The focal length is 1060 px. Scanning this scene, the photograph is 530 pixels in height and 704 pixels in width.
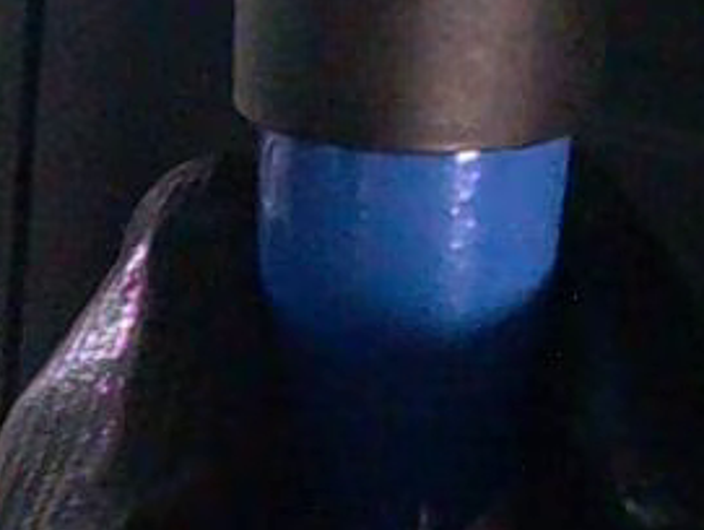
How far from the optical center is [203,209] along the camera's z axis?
0.08 meters

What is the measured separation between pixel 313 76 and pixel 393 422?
2.4cm

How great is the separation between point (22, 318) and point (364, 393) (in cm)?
59.0

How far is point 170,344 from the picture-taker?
66 millimetres

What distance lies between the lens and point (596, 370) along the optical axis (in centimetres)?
6.8

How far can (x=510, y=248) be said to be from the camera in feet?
0.22

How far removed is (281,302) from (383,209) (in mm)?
11

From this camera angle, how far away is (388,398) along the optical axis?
0.07 m

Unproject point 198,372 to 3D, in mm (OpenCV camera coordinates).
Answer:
(-9, 6, 65)

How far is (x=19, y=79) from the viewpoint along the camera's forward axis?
0.51m

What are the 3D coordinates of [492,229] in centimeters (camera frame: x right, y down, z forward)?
(0.8, -0.2, 6.5)

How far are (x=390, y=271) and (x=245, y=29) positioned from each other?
1.8 centimetres

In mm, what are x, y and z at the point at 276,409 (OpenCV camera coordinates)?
(-5, 9, 72)

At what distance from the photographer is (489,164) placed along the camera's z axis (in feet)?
0.21

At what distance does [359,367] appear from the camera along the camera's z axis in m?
0.07

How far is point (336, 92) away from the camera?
0.06 metres

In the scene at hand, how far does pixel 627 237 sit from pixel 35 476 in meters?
0.04
